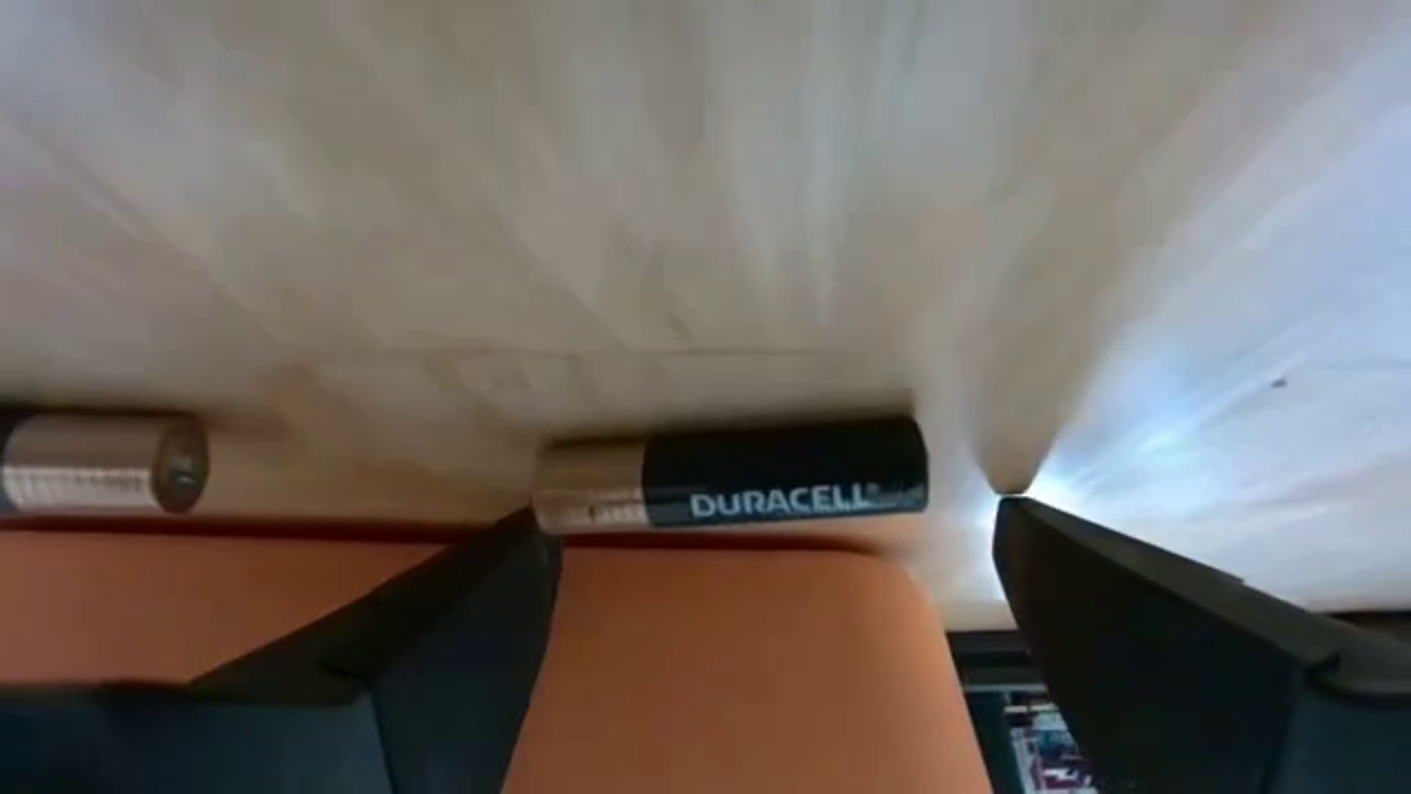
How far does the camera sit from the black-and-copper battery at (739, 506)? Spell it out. Three inches.
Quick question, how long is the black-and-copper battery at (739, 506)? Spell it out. Two inches.
